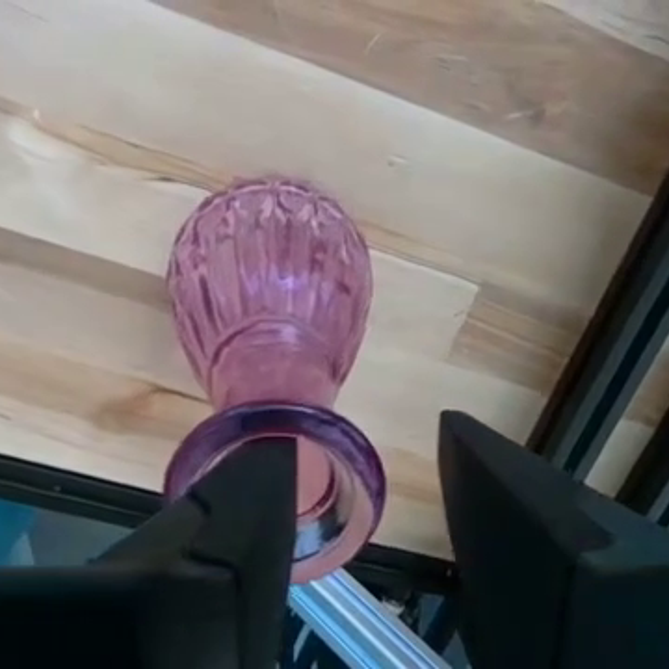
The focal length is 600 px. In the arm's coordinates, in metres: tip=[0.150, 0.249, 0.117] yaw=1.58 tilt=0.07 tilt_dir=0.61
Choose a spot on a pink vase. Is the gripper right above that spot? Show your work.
Pink vase: at (270, 262)
Where the gripper would land: (373, 438)
Error right in the picture ≈ -0.020 m
Error up in the picture ≈ 0.013 m
Picture right, in the arm's axes = (cos(yaw), sin(yaw)) = (cos(1.58), sin(1.58)) = (-0.009, 1.000)
Picture up, in the arm's axes = (-sin(yaw), cos(yaw)) = (-1.000, -0.009)
Move = error right × picture right + error up × picture up = -0.020 × (-0.009, 1.000) + 0.013 × (-1.000, -0.009) = (-0.013, -0.020) m
Goal = tip + move = (0.150, 0.249) + (-0.013, -0.020) = (0.137, 0.229) m
Length of the move = √((-0.013)² + (-0.020)²) = 0.024 m
Lined up (within 0.02 m)? 0.024 ≥ 0.02, so no
